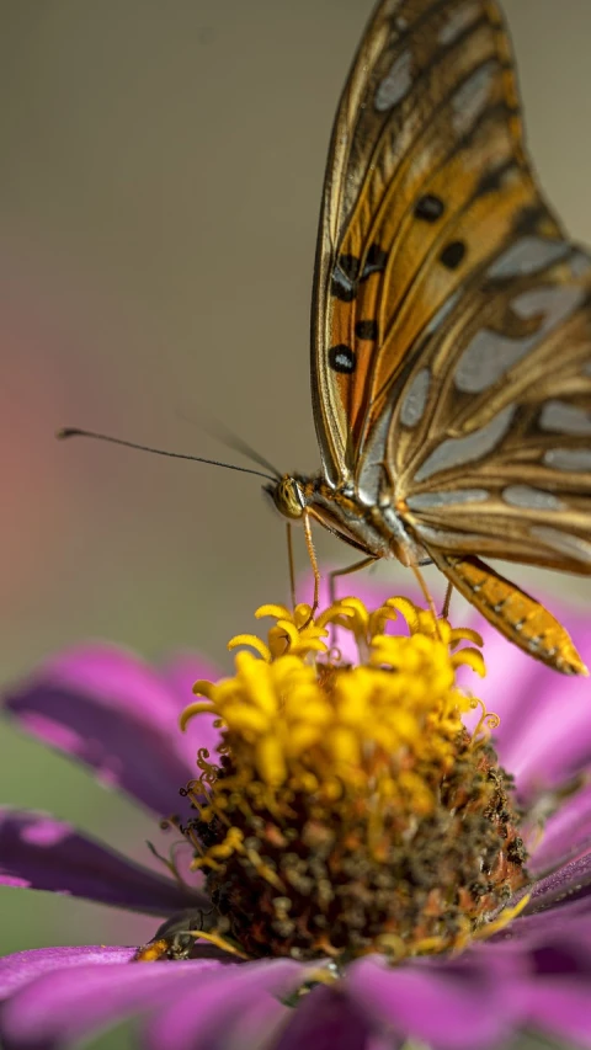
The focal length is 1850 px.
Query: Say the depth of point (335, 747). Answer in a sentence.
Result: The camera sees point (335, 747) at a depth of 116 mm.
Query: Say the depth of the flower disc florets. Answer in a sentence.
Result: The camera sees the flower disc florets at a depth of 117 mm.
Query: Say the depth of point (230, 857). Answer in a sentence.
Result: The camera sees point (230, 857) at a depth of 121 mm.
